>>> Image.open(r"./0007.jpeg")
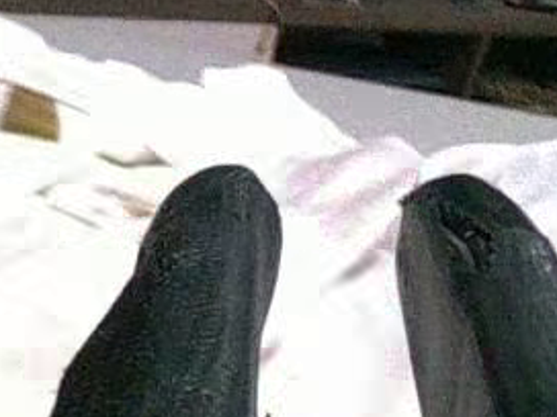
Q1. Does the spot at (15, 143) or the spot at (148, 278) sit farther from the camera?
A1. spot at (15, 143)

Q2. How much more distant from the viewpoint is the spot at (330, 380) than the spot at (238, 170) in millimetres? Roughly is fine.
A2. 107

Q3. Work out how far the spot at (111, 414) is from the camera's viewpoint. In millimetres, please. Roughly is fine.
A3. 63

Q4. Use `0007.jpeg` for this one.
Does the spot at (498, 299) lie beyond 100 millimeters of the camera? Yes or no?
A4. No

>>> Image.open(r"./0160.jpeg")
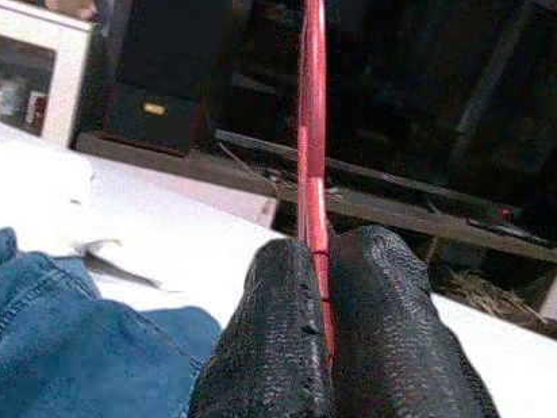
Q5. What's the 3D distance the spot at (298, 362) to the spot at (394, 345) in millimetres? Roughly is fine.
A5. 12

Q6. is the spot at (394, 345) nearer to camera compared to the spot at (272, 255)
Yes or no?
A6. Yes

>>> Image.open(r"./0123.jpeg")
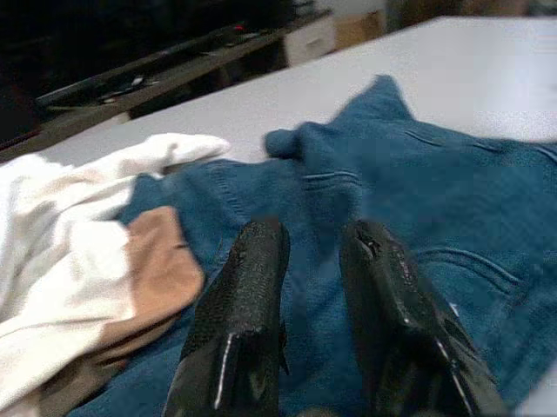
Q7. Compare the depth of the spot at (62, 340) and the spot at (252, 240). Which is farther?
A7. spot at (62, 340)

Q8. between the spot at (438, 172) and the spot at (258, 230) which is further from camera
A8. spot at (438, 172)

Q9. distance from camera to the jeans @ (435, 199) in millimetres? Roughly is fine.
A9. 185

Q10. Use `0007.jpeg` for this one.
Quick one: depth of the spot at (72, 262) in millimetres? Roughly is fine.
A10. 220

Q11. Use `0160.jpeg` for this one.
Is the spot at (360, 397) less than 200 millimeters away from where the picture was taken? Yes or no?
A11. Yes

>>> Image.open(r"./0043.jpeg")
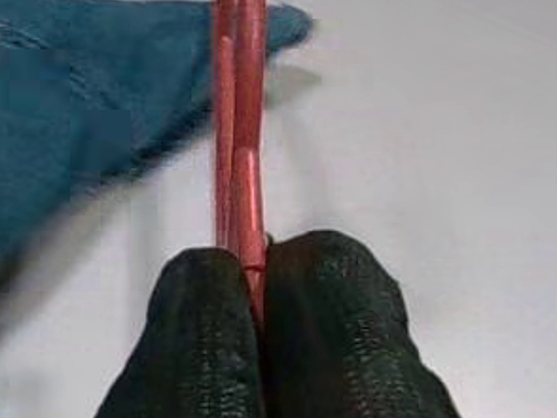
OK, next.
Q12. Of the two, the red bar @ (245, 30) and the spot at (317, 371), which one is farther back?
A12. red bar @ (245, 30)

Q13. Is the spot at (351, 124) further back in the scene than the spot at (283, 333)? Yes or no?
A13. Yes

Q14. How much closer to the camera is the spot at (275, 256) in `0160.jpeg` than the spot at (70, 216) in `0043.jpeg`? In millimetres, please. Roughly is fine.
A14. 174

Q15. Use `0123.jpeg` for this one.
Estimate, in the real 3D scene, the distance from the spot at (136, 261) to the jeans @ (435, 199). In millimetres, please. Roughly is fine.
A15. 189

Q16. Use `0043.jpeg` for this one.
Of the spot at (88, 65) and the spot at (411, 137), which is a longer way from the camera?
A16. spot at (411, 137)

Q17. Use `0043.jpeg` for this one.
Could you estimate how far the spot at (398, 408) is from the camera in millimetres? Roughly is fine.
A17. 65

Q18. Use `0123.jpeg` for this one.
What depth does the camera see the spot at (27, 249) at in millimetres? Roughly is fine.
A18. 257

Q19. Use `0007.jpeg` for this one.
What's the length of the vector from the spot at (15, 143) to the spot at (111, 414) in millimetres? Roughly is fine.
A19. 310

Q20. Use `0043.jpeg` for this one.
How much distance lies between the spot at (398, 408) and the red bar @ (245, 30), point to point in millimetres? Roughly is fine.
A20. 66

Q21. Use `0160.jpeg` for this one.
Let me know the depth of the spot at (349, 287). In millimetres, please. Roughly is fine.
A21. 80

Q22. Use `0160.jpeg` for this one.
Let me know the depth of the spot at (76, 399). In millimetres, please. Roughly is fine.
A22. 271

